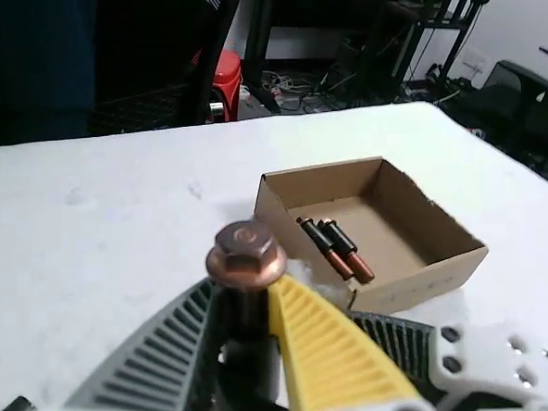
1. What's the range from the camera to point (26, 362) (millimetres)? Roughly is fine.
262
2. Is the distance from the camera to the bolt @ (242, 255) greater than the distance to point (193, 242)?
No
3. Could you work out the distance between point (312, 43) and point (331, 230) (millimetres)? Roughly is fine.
2333
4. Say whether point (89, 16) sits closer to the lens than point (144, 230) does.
No
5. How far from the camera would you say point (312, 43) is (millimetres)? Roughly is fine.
2494
